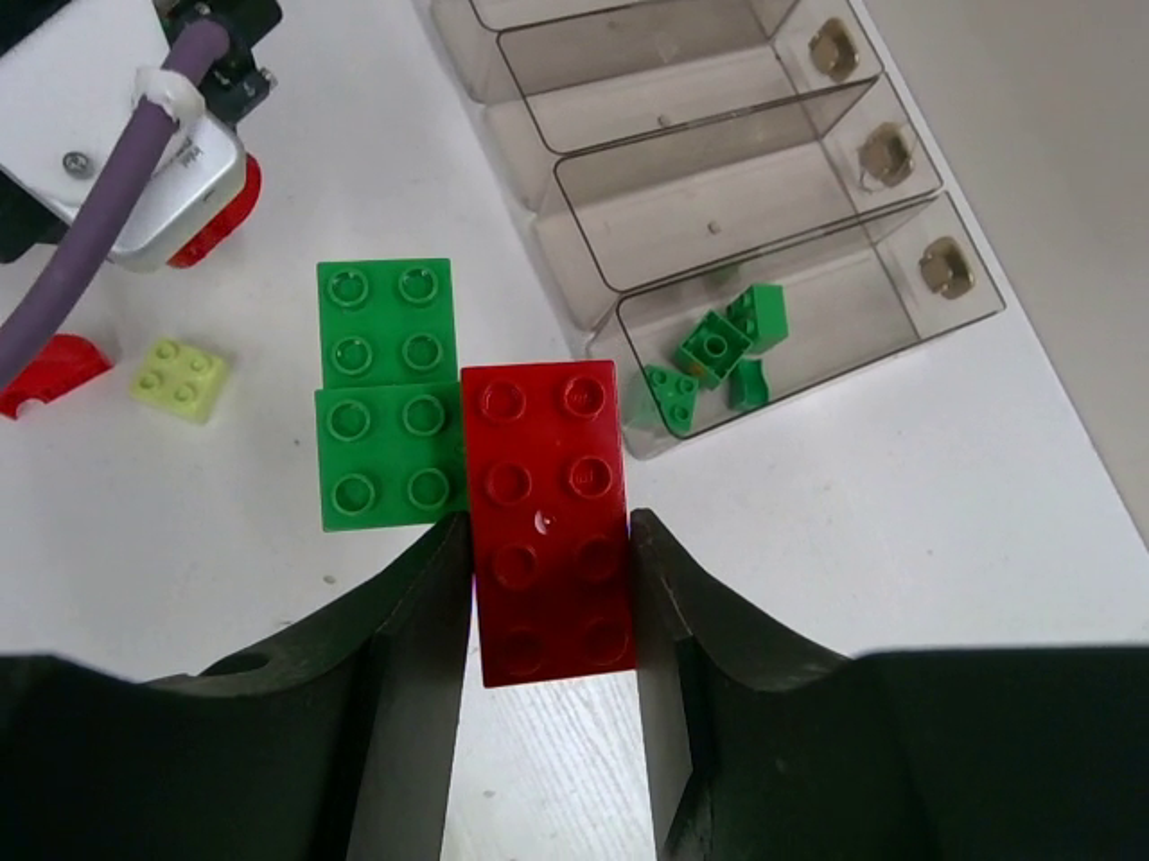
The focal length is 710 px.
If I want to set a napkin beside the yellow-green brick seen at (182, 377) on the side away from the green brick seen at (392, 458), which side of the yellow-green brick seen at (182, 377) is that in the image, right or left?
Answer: left
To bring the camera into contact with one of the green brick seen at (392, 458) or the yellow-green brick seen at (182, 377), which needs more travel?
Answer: the yellow-green brick
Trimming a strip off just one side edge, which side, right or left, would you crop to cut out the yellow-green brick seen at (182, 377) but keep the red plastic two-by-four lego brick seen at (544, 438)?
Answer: left
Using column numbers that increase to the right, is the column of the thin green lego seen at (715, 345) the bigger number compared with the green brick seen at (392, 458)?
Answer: yes
